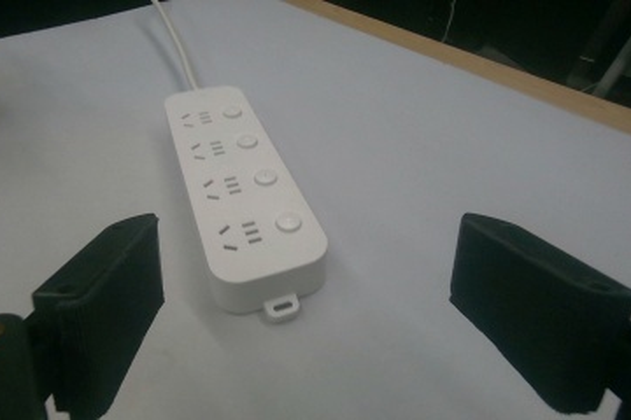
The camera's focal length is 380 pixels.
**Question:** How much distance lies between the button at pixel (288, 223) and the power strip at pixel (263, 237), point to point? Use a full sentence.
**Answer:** Measured in 3D, the distance from the button at pixel (288, 223) to the power strip at pixel (263, 237) is 0.7 in.

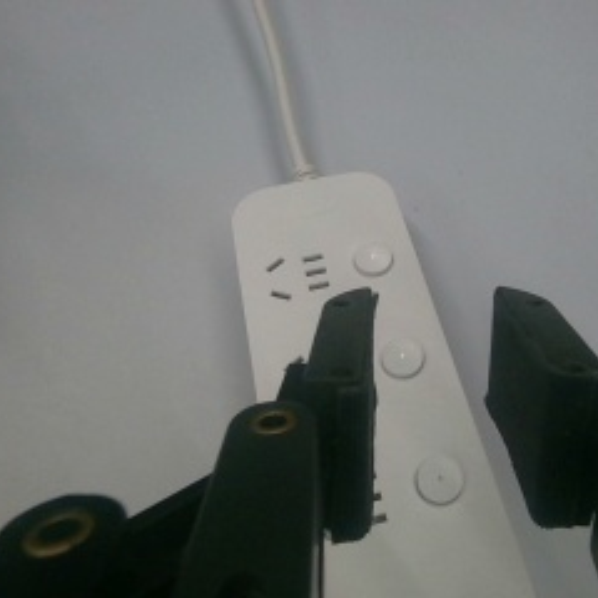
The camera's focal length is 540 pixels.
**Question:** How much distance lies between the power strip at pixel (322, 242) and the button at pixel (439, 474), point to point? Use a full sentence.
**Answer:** Measured in 3D, the distance from the power strip at pixel (322, 242) to the button at pixel (439, 474) is 3.8 in.

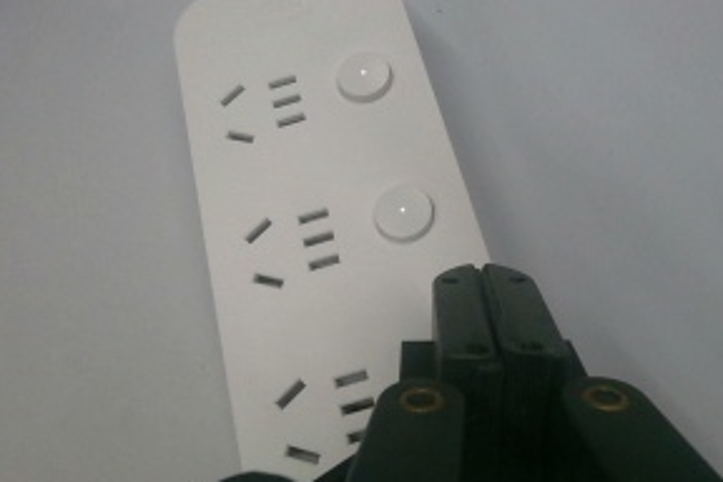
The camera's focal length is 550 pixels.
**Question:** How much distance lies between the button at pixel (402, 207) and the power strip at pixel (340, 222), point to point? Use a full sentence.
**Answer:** Measured in 3D, the distance from the button at pixel (402, 207) to the power strip at pixel (340, 222) is 0.6 in.

